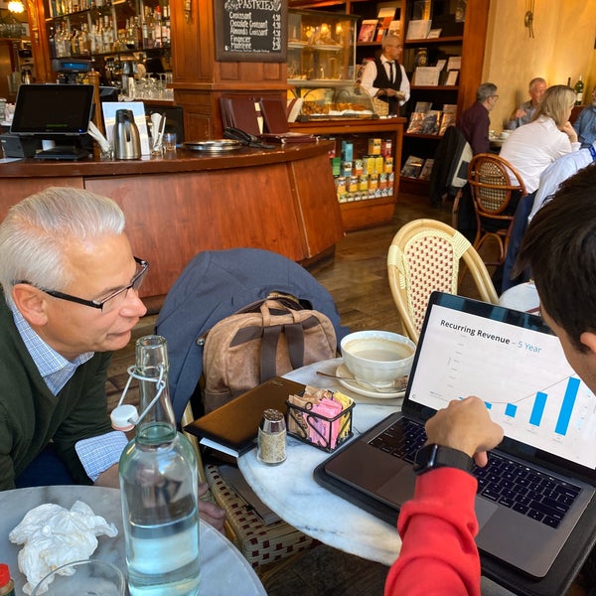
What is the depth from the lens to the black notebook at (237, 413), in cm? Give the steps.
Edges: (198, 440), (303, 384)
Physical span across the line of sight ≈ 24.4 cm
Span in pixels = √((303 − 198)² + (440 − 384)²) = 119 px
Focal length ≈ 580 px
Depth = focal length × physical span / span in pixels = 580 × 24.4 / 119 = 118.9 cm
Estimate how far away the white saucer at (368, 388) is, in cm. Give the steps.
Edges: (335, 371), (403, 396)
Physical span across the line of sight ≈ 16.0 cm
Span in pixels = √((403 − 335)² + (396 − 371)²) = 72 px
Depth = focal length × physical span / span in pixels = 580 × 16.0 / 72 = 128.9 cm
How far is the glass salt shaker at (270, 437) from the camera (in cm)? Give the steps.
Edges: (273, 409), (271, 465)
Physical span across the line of sight ≈ 10.4 cm
Span in pixels = √((273 − 271)² + (465 − 409)²) = 56 px
Depth = focal length × physical span / span in pixels = 580 × 10.4 / 56 = 107.7 cm
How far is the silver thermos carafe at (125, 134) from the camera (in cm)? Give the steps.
Edges: (127, 109), (127, 160)
Physical span across the line of sight ≈ 30.1 cm
Span in pixels = 160 − 109 = 51 px
Depth = focal length × physical span / span in pixels = 580 × 30.1 / 51 = 342.3 cm
